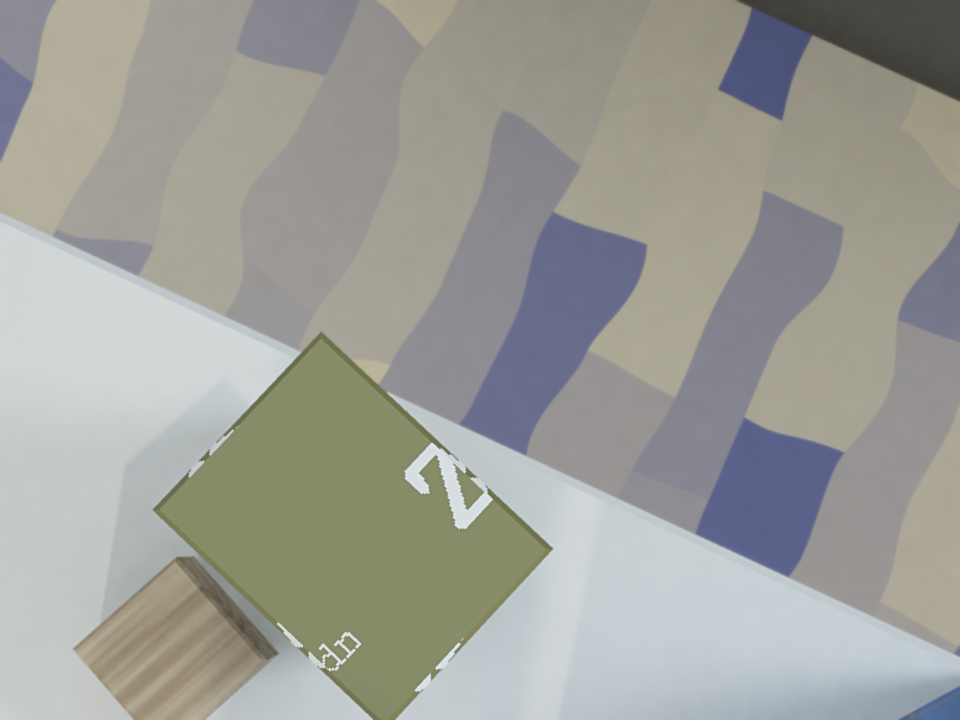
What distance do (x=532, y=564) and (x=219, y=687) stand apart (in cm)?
17.2

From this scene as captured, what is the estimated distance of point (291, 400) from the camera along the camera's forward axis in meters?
0.279

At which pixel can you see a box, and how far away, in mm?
[353,530], 278 mm

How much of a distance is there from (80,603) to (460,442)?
0.307ft

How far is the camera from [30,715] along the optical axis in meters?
0.461

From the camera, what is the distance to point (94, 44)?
4.061 feet

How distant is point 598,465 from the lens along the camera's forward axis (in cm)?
121.5

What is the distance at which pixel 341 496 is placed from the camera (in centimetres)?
27.8

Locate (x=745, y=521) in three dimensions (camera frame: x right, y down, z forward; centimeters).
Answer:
(15.7, 9.6, 121.2)

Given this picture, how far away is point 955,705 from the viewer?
441 mm

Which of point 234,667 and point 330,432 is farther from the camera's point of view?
point 234,667

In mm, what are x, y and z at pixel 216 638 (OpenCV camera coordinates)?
(-56, 59, 433)

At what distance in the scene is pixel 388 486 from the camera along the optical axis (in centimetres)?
27.8

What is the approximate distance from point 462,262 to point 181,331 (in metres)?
0.761

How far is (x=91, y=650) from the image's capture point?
433 millimetres

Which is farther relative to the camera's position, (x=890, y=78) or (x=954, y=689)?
(x=890, y=78)

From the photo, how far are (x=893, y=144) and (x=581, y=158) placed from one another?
18.8 centimetres

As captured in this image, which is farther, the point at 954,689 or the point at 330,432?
the point at 954,689
